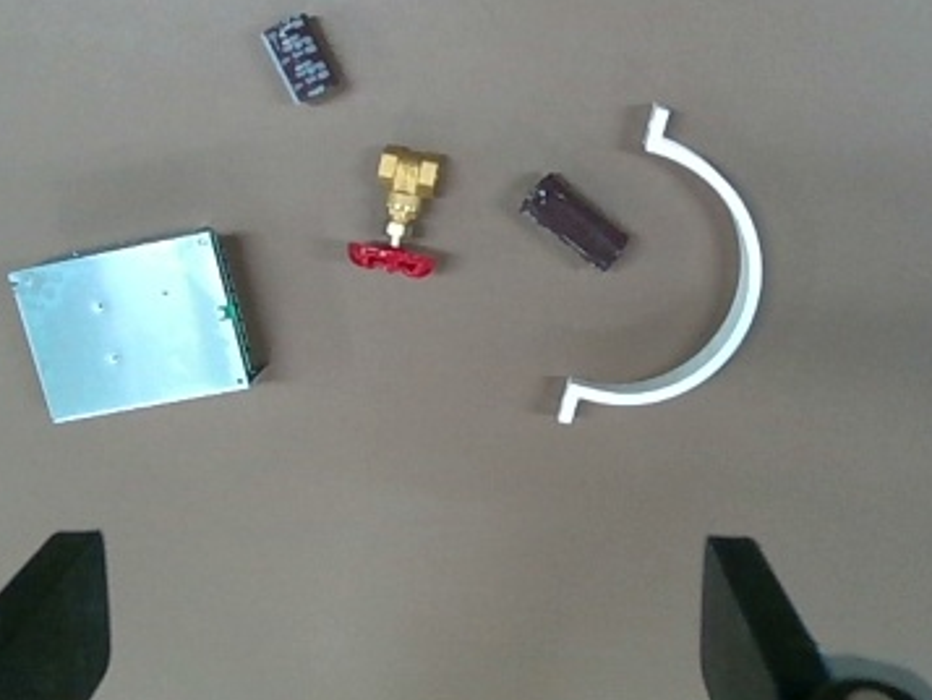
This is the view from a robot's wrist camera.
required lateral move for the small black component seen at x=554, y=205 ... right
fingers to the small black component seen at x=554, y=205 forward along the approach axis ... 43.4 cm
